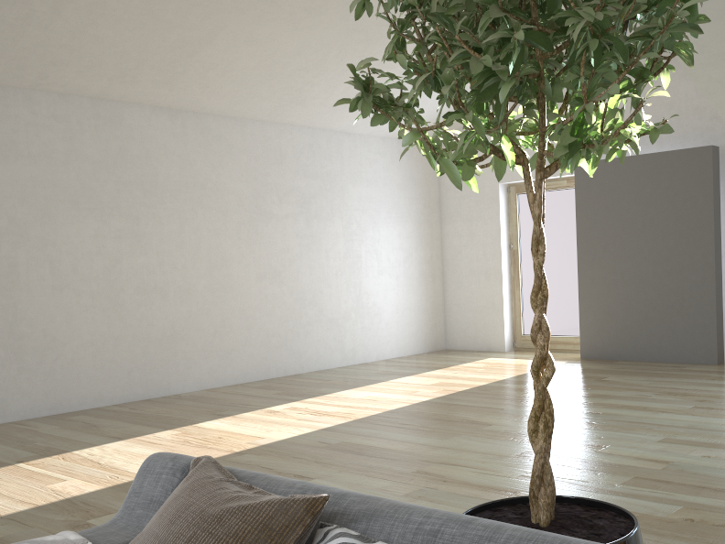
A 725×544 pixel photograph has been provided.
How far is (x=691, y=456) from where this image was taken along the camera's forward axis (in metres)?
4.40

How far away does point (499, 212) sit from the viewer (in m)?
10.3

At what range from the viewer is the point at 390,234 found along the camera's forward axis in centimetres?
1027

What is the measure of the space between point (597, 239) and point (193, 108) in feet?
14.8

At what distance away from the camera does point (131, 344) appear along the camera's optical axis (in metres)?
7.77

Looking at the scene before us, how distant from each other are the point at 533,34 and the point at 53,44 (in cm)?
612

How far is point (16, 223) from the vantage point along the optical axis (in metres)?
7.10

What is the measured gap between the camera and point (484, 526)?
1387 mm

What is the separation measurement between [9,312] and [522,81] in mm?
6380

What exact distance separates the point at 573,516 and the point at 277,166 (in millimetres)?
7555

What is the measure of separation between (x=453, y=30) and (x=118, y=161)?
6.70m

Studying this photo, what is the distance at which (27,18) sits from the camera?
6387 millimetres

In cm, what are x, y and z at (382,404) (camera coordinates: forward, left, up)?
(679, -17, -111)

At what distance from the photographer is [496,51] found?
165 cm

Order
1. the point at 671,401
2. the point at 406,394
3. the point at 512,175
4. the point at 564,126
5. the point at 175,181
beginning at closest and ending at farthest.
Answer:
the point at 564,126 → the point at 671,401 → the point at 406,394 → the point at 175,181 → the point at 512,175

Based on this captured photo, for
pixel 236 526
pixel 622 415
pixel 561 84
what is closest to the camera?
pixel 236 526

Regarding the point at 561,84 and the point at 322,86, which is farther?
the point at 322,86

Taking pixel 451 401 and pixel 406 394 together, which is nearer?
pixel 451 401

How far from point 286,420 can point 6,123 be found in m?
3.41

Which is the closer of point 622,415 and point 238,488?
point 238,488

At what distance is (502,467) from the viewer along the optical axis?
444 cm

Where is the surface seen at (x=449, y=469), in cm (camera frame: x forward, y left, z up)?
(448, -48, -110)

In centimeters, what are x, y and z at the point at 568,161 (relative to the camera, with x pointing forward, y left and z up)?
(163, -42, 22)
